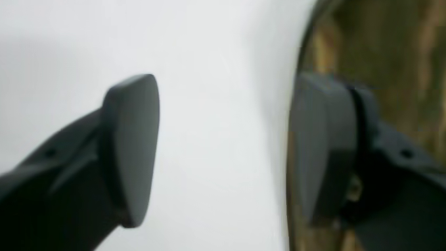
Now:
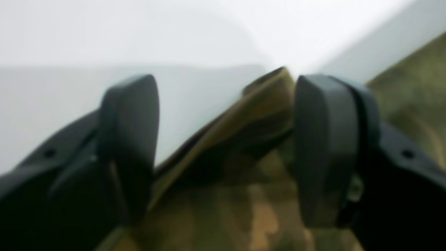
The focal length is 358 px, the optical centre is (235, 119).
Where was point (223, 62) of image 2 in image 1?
out of view
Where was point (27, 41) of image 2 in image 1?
out of view
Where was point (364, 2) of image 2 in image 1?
out of view
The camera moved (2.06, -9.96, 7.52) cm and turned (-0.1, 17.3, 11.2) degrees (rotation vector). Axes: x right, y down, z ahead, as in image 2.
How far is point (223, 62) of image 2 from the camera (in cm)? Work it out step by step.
Same point in image 1: out of view, so can't triangulate
Depth by eye ≈ 13.6 cm
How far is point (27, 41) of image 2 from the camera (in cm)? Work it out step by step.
Same point in image 1: out of view, so can't triangulate
Depth by eye ≈ 13.3 cm
